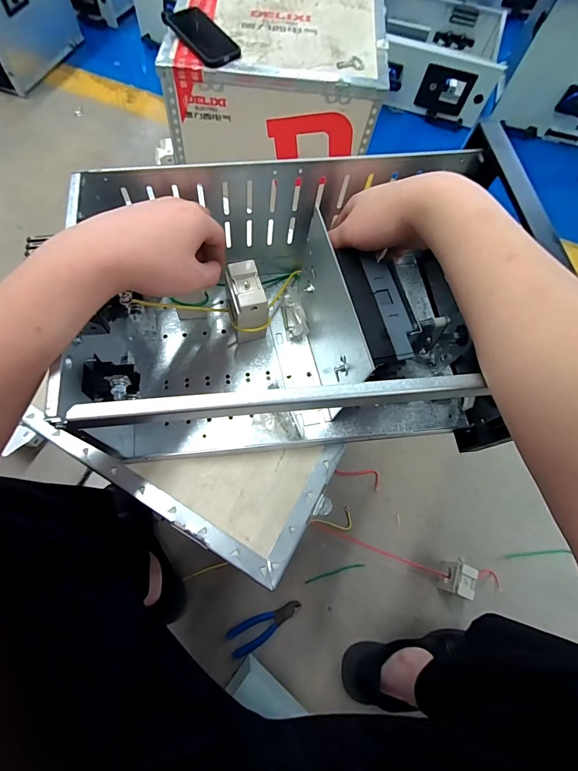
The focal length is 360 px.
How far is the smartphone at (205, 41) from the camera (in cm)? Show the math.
Edge pixels: (165, 9), (223, 66)
Real span across the line of sight ≈ 16.0 cm
Span in pixels = √((223 − 165)² + (66 − 9)²) = 81 px
Depth = focal length × real span ÷ span in pixels = 360 × 16.0 ÷ 81 = 71.1 cm
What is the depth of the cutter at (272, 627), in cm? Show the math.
Edge pixels: (233, 651), (296, 612)
Real span across the line of sight ≈ 15.5 cm
Span in pixels = √((296 − 233)² + (651 − 612)²) = 74 px
Depth = focal length × real span ÷ span in pixels = 360 × 15.5 ÷ 74 = 75.4 cm
